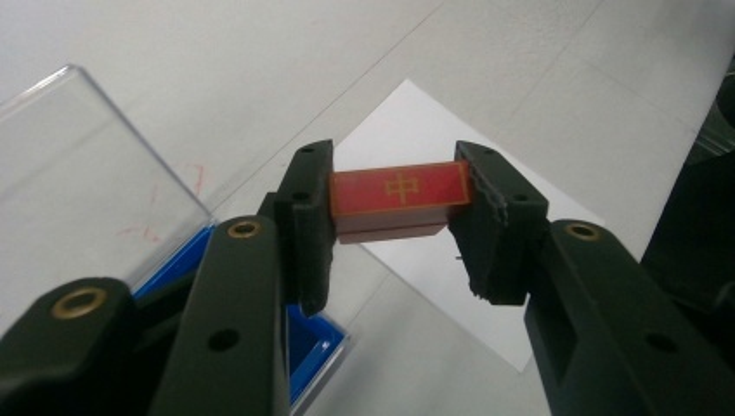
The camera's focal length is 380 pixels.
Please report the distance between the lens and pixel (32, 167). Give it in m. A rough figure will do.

Around 0.19 meters

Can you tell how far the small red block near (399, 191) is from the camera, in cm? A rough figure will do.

Around 10 centimeters

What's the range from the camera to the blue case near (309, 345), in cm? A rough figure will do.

Around 16 centimeters

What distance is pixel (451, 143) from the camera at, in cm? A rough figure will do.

Around 23 centimeters

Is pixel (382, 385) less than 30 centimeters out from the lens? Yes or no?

Yes

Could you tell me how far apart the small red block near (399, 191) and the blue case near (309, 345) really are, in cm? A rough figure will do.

Around 10 centimeters

